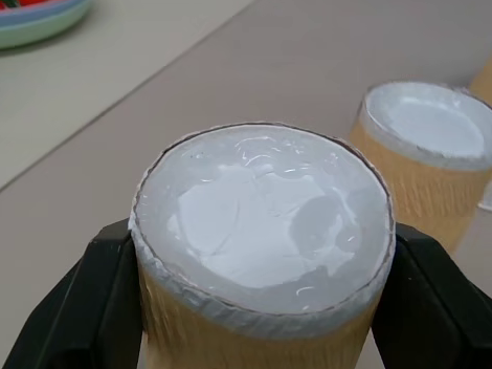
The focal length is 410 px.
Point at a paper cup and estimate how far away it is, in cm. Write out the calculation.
Pixel: (263, 225)
Edges: (141, 288), (383, 284)
Apparent size = √((383 - 141)² + (288 - 284)²) = 242 px
Actual size ≈ 4.4 cm
Distance from the camera = focal length × actual size / apparent size = 410 × 4.4 / 242 = 7.5 cm
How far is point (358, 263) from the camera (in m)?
0.072
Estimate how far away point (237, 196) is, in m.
0.084
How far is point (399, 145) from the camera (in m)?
0.142
